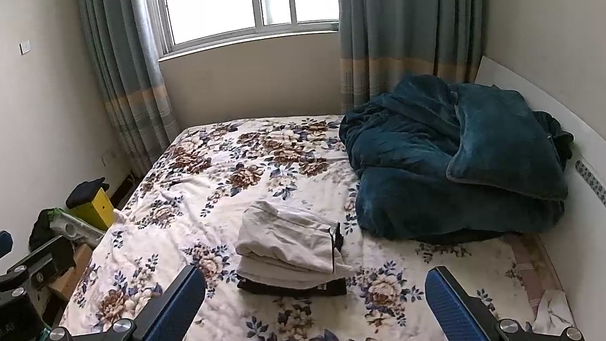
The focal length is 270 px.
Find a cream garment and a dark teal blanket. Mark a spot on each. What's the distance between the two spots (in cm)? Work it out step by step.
Cream garment: pixel (285, 246), depth ≈ 68.3 cm
Dark teal blanket: pixel (450, 163), depth ≈ 73.4 cm
Offset in the image plane ≈ 53.3 cm
Depth offset = 73.4 - 68.3 = 5.1 cm
Distance = sqrt(offset in the image plane^2 + depth offset^2) = sqrt(53.3^2 + 5.1^2) = 53.5 cm
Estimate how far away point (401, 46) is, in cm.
133.6
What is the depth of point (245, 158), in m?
1.30
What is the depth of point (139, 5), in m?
1.16
